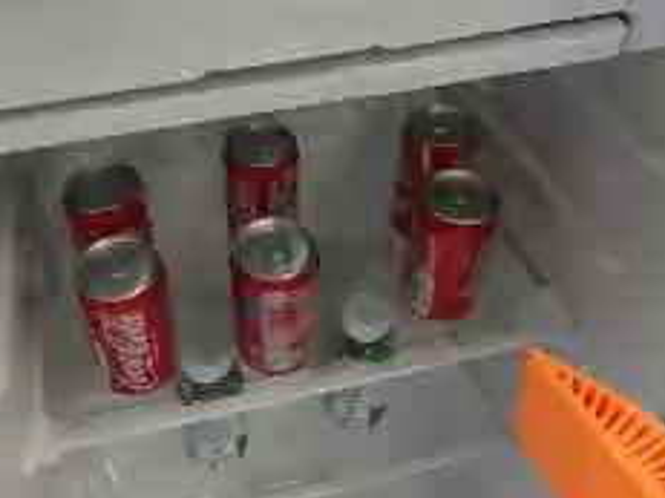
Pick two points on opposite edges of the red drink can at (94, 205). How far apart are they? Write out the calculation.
Physical size ~ 5.6 cm
Edge pixels: (63, 211), (146, 197)
Size in the image = sqrt((146 - 63)**2 + (211 - 197)**2) = 84 px
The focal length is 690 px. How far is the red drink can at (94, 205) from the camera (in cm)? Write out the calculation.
Distance from the camera = focal length * physical size / size in the image = 690 * 5.6 / 84 = 46.0 cm
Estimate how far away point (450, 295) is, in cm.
49.1
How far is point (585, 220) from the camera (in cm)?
46.5
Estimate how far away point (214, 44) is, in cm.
28.2
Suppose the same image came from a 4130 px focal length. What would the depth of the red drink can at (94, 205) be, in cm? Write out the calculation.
Distance from the camera = focal length * physical size / size in the image = 4130 * 5.6 / 84 = 275.3 cm
